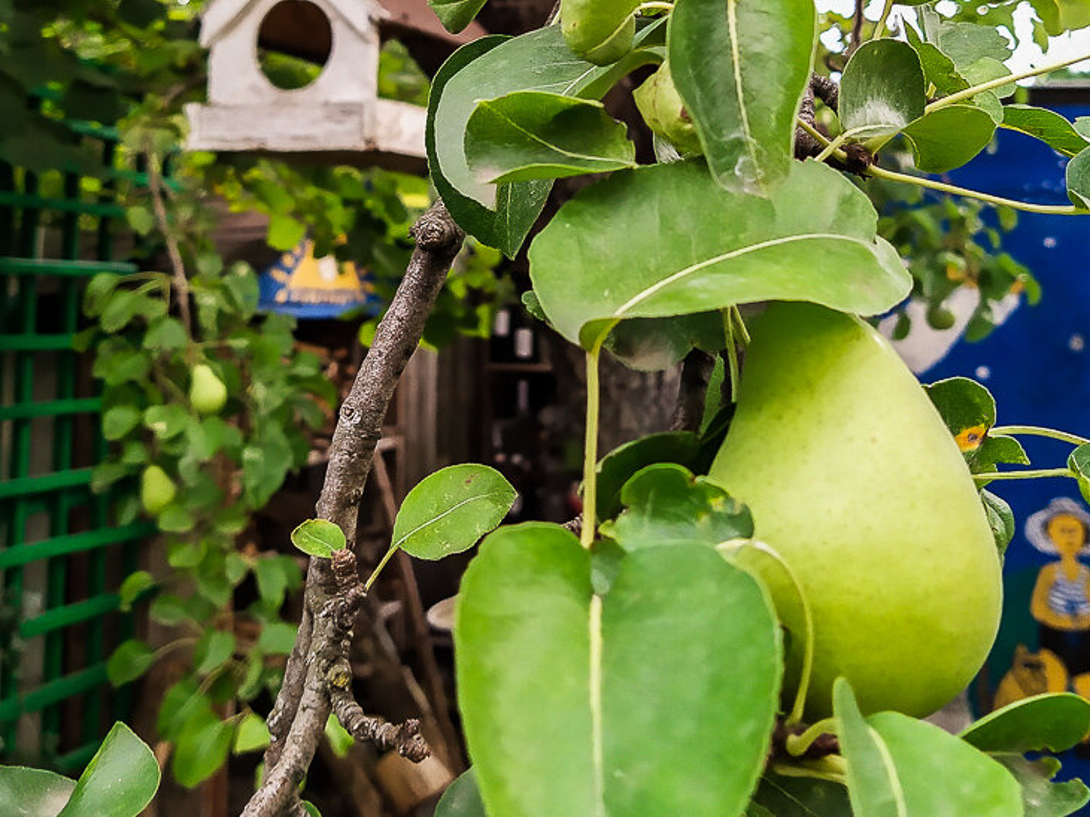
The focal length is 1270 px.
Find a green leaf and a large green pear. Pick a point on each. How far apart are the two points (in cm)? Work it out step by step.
Green leaf: pixel (709, 248), depth ~ 29.2 cm
Large green pear: pixel (861, 512), depth ~ 29.8 cm
Difference across the image ~ 7.1 cm
Depth difference = 29.8 - 29.2 = 0.6 cm
Distance = sqrt(difference across the image**2 + depth difference**2) = sqrt(7.1**2 + 0.6**2) = 7.1 cm
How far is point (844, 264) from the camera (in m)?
0.284
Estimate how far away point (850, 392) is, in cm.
31.4
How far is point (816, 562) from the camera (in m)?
0.294
